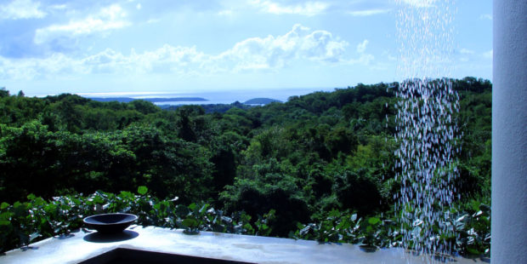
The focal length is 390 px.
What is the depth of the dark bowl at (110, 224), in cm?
295.3
